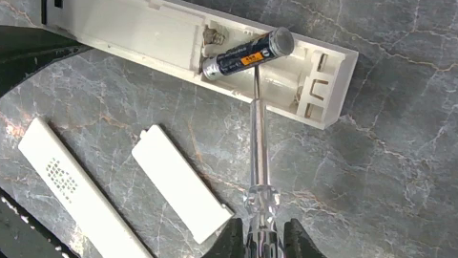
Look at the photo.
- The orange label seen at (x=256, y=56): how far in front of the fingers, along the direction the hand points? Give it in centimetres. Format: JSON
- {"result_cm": 5}
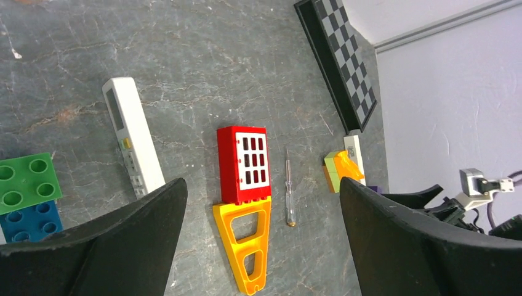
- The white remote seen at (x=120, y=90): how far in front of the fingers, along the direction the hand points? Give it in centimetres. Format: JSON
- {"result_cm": 11}
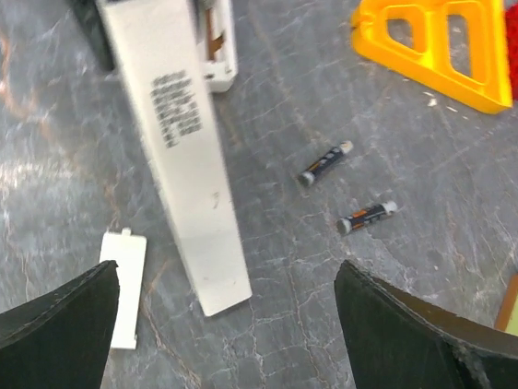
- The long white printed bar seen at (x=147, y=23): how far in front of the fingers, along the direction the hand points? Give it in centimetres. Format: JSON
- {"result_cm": 5}
